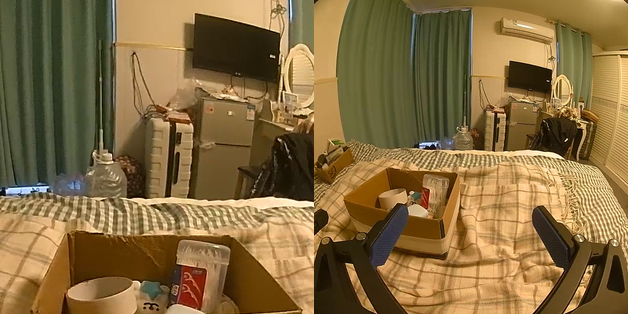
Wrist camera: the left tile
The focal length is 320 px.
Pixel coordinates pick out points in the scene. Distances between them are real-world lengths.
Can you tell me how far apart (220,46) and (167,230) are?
210.7 centimetres

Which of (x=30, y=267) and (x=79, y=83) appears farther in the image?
(x=79, y=83)

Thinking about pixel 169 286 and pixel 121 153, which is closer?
pixel 169 286

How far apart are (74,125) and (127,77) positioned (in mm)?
543

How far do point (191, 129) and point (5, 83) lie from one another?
54.15 inches

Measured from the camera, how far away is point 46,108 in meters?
2.30

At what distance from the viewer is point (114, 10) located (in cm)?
220.8

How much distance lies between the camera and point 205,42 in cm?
231.4

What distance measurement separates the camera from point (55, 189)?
1.99 metres

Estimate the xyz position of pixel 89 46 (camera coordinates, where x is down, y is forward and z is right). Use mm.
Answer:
(-848, 2271, -456)

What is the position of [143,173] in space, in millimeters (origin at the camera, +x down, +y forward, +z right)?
(116, 2257, -97)

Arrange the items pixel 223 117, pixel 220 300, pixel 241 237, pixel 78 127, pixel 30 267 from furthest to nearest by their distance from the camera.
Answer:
pixel 78 127 > pixel 223 117 > pixel 241 237 > pixel 30 267 > pixel 220 300

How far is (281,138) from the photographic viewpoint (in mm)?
1543

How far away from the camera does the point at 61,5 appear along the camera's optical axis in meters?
2.13

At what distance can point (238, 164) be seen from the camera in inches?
87.67

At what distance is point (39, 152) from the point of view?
7.834ft

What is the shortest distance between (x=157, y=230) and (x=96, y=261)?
0.21 m

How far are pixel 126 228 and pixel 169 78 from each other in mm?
1973

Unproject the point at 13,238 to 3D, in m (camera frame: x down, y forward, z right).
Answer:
(0.114, 0.419, -0.207)

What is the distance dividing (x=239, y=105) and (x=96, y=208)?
1780 mm

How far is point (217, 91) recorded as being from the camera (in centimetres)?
230.1

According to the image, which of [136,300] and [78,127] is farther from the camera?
[78,127]

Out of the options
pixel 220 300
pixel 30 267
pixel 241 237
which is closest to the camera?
pixel 220 300
